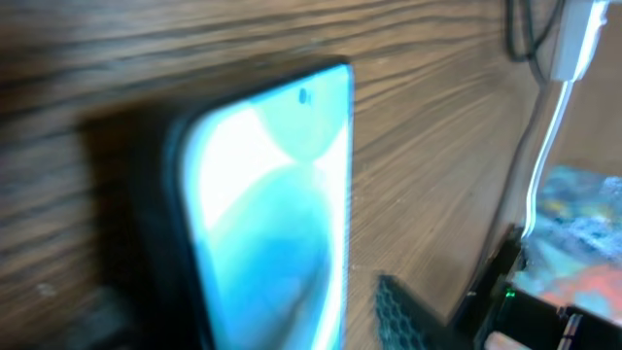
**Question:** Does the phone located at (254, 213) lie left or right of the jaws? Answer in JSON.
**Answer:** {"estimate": "left"}

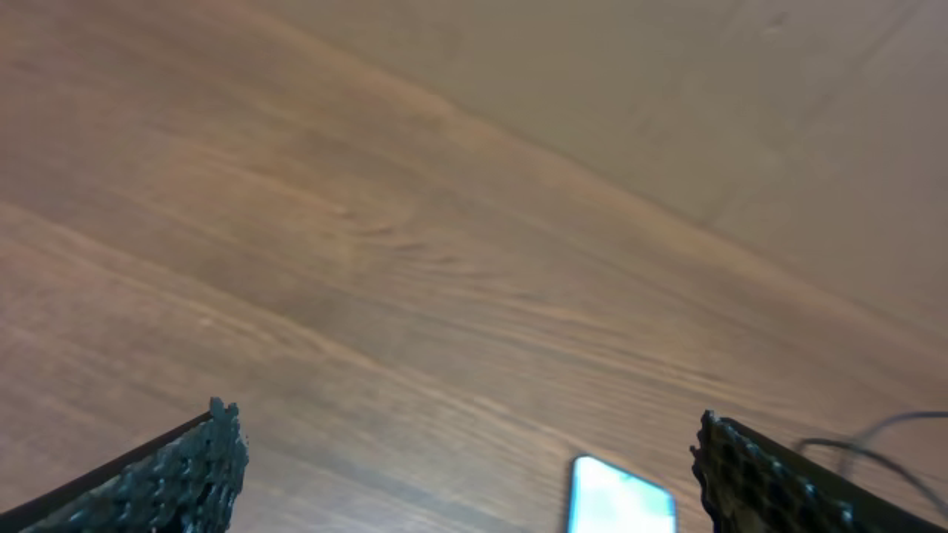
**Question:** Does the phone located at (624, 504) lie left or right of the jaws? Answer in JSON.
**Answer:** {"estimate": "right"}

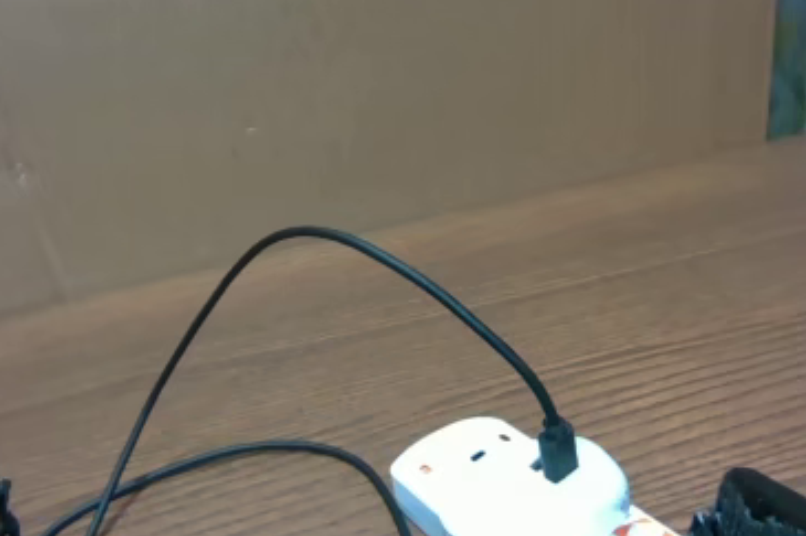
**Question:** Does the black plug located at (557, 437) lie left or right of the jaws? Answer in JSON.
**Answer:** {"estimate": "right"}

